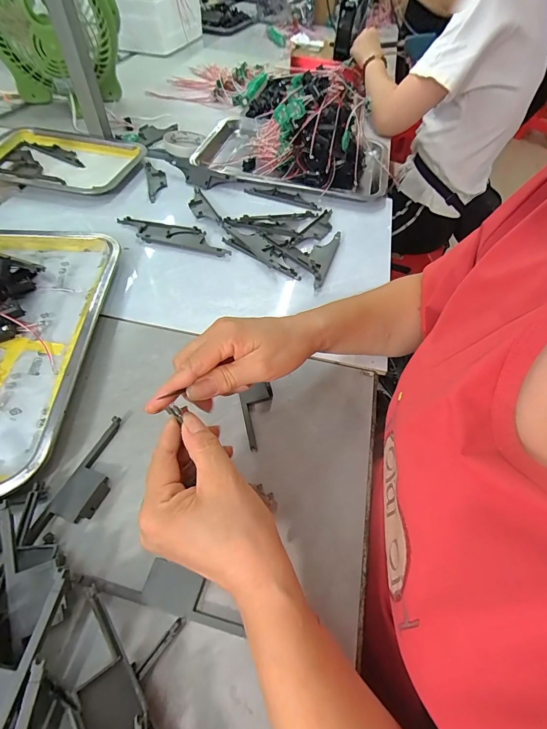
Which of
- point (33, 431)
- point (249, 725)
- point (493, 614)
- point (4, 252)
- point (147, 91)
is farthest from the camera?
point (147, 91)

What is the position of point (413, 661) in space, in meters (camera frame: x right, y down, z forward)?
(0.074, 0.158, 0.178)

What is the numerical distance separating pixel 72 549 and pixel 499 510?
0.296 metres

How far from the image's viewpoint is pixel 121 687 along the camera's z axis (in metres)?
0.208

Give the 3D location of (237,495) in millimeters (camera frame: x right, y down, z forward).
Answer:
(-21, 78, 205)

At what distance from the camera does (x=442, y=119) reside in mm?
885

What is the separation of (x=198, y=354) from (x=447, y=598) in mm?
210

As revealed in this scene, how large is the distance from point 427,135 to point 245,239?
728mm

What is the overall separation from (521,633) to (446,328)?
191 mm

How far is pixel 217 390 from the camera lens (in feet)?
0.880

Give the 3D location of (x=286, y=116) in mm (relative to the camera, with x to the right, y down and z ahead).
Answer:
(25, -442, 622)

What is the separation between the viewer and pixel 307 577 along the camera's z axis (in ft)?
0.852

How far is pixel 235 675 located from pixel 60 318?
1.277ft

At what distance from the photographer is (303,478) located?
31.1cm

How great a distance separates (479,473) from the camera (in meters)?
0.173

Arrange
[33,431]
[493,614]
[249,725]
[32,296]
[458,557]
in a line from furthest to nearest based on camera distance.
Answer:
[32,296]
[33,431]
[249,725]
[458,557]
[493,614]

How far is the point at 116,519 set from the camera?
287 mm

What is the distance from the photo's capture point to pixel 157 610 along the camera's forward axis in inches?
9.79

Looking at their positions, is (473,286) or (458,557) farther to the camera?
(473,286)

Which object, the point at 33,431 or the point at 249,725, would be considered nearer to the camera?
the point at 249,725

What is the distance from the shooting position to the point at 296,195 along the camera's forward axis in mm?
608

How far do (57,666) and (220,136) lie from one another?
81.7cm

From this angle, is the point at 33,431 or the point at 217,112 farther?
the point at 217,112
